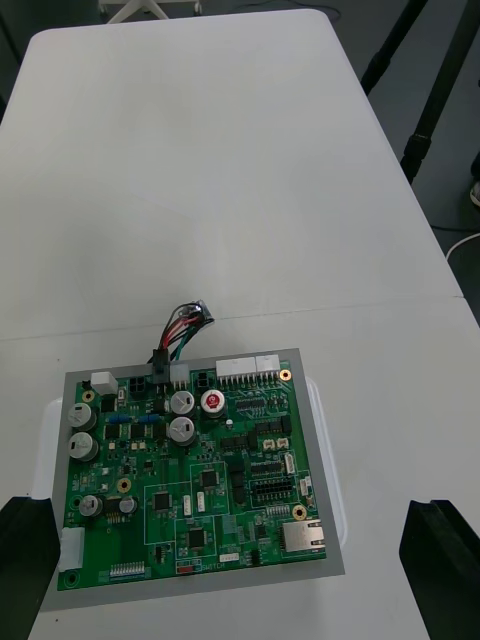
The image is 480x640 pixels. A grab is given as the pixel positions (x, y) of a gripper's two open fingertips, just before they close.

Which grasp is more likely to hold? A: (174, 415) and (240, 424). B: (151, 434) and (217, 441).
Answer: B

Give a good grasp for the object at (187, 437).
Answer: [[145, 434], [224, 431]]

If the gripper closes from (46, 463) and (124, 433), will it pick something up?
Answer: Yes

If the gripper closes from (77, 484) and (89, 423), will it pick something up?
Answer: No

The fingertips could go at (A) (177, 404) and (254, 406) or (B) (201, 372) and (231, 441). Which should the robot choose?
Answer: B

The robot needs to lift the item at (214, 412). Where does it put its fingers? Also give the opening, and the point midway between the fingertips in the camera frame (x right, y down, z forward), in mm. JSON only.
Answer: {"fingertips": [[214, 428], [216, 385]], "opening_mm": 33, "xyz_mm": [-14, 65, 299]}

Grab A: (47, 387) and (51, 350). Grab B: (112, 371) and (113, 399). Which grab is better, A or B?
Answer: B

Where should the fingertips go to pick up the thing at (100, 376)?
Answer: [[105, 368], [109, 405]]

